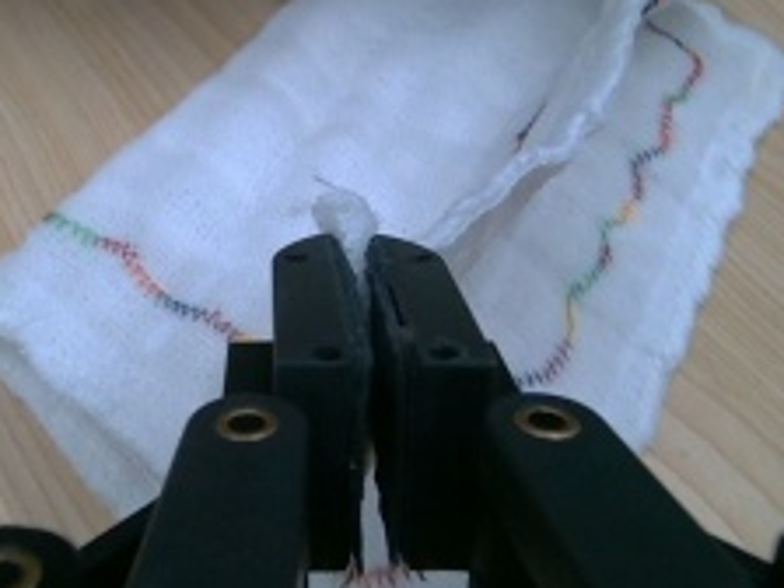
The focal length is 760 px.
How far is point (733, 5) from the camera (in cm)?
28.5
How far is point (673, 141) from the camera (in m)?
0.241
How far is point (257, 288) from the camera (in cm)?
18.8
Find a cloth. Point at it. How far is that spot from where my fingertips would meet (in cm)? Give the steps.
Where the fingertips would meet: pixel (349, 289), depth ≈ 11.2 cm
Cloth: pixel (495, 82), depth ≈ 23.5 cm
Ahead = object depth - fingertip depth = 23.5 - 11.2 = 12.3 cm
Right of the fingertips ≈ 5.5 cm
Down from the fingertips ≈ -5.7 cm
Straight-line distance = √(ahead² + right² + down²) = √(12.3² + 5.5² + (-5.7)²) = 14.6 cm
